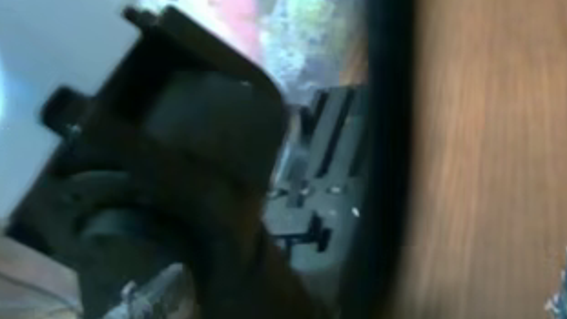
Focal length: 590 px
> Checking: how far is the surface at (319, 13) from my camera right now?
About 80.5 centimeters.
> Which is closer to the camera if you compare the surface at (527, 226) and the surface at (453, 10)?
The surface at (527, 226).
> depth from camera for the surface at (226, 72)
About 20.3 centimeters.
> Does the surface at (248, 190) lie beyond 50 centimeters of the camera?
No.
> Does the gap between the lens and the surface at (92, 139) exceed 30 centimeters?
No.
